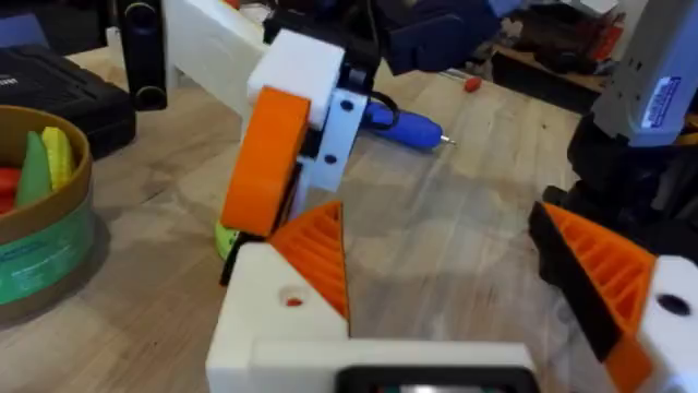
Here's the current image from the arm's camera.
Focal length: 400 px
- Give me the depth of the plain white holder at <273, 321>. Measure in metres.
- 0.097 metres
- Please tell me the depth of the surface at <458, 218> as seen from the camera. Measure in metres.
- 0.473 metres
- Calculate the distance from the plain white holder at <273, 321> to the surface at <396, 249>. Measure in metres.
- 0.320 metres
